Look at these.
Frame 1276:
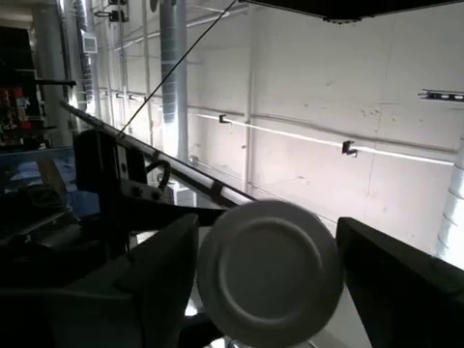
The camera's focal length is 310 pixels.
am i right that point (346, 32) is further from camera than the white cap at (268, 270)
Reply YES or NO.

YES

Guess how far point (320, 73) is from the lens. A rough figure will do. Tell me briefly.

2.2 metres, roughly.

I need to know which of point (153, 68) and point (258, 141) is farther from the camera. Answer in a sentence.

Point (153, 68) is further away.

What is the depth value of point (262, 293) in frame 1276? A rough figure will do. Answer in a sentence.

It's 0.1 metres away.

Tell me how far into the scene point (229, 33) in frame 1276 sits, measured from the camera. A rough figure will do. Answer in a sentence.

It's about 2.9 metres away.

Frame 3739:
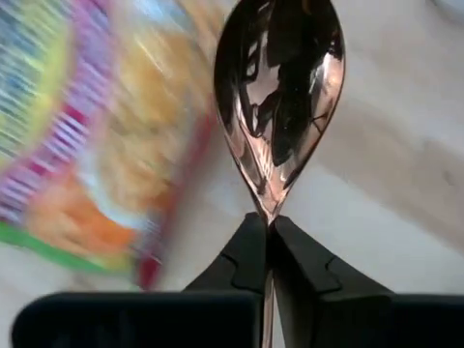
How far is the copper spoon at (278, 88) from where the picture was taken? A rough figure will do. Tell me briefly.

Looks like 0.1 metres.

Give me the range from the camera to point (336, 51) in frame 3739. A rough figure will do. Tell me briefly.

Somewhere near 0.1 metres.

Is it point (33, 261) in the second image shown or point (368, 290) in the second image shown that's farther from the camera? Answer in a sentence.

Point (33, 261) in the second image shown is more distant.

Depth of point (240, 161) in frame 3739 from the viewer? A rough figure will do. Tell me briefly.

Somewhere near 0.1 metres.

